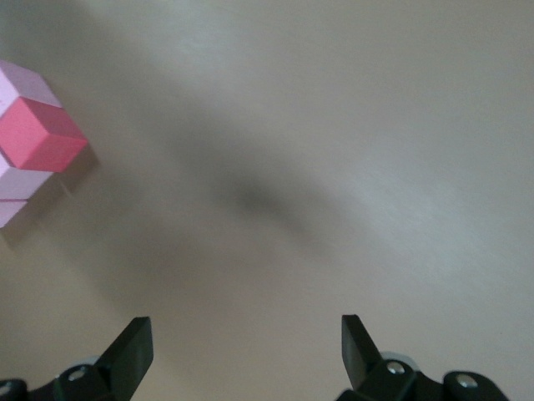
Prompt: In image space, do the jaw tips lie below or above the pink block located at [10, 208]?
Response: The jaw tips appear below the pink block located at [10, 208] in the 2D image.

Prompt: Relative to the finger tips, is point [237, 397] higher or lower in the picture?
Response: In the picture, point [237, 397] appears lower than the finger tips.

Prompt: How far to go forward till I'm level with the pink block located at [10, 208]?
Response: The pink block located at [10, 208]: 26.8 centimetres.

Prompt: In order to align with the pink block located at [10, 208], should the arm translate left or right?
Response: Left, I think.

